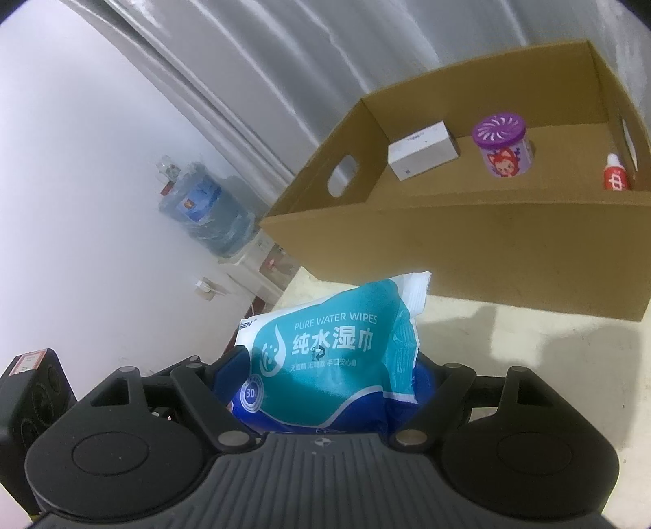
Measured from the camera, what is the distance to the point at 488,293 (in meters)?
0.225

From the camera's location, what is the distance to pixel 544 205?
12.3 cm

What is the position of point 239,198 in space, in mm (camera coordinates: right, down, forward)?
(-374, -348, 1277)

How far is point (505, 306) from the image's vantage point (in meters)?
0.226

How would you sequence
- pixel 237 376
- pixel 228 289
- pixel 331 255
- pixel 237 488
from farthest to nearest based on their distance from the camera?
1. pixel 228 289
2. pixel 331 255
3. pixel 237 376
4. pixel 237 488

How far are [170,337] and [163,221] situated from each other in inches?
20.23

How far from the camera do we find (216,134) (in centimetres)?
84.9

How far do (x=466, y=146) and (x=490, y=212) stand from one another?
28.3cm

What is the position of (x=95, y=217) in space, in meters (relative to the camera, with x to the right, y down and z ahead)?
(-0.915, -0.241, 0.963)

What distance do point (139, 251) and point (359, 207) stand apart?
1194mm

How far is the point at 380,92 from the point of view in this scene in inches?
15.79

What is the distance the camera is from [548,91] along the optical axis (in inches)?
9.83

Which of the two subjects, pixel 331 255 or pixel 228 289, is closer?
pixel 331 255

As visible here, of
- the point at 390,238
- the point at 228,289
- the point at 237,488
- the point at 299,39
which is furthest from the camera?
the point at 228,289

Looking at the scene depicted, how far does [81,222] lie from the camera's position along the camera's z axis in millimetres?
924

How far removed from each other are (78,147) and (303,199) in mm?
1135

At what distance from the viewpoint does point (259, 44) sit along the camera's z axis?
1.656 feet

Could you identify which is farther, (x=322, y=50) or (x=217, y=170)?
(x=217, y=170)

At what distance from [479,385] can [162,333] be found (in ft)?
4.569

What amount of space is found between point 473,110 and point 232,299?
4.327 feet

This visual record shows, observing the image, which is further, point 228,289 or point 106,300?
point 228,289

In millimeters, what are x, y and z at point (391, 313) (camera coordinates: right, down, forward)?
(26, 14, 122)

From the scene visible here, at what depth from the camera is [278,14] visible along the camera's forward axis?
18.05 inches
